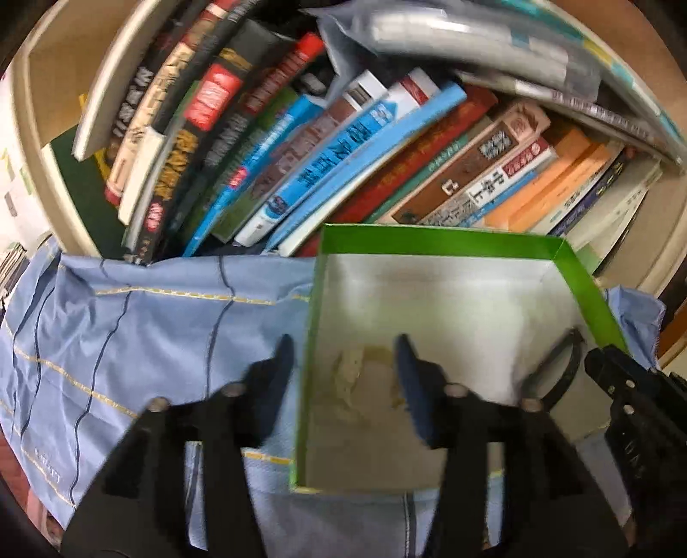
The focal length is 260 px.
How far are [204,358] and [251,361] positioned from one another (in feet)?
0.164

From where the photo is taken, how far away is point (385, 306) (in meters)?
0.260

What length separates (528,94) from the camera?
111 millimetres

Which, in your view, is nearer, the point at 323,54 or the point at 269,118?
the point at 323,54

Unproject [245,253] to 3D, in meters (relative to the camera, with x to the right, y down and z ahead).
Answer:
(-0.109, -0.022, 0.279)

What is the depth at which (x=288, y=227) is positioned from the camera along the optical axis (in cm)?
25.8

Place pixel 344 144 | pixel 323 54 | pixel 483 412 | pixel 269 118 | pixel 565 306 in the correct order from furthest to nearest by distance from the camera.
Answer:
pixel 565 306
pixel 344 144
pixel 269 118
pixel 323 54
pixel 483 412

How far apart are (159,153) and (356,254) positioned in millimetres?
210

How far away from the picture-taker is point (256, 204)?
0.829 feet

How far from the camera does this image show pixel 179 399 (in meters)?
0.186

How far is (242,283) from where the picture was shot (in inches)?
10.11

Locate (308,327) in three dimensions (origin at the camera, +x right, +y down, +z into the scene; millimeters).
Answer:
(-21, 33, 155)

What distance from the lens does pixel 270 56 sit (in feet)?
0.355

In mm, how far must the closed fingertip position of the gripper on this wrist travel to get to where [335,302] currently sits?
132

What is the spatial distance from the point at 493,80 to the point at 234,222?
0.906 feet

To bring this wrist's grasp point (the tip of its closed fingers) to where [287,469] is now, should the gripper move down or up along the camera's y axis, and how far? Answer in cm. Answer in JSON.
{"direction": "down", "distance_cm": 11.0}

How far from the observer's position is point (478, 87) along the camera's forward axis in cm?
14.1

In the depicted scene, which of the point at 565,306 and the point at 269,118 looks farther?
the point at 565,306

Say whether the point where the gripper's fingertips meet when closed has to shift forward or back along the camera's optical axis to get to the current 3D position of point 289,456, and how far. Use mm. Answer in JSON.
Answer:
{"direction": "forward", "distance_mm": 30}

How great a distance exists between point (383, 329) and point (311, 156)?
0.554 ft

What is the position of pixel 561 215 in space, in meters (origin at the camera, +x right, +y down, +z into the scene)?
(0.245, -0.065, 0.217)

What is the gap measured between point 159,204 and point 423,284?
267mm

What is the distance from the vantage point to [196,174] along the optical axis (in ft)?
0.601

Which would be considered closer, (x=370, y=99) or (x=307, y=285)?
(x=370, y=99)

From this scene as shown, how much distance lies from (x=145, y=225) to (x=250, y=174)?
11.4 cm

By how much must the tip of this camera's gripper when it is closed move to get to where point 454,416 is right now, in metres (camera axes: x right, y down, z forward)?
(0.033, 0.007, -0.067)

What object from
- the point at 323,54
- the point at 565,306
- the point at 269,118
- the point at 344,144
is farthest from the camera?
the point at 565,306
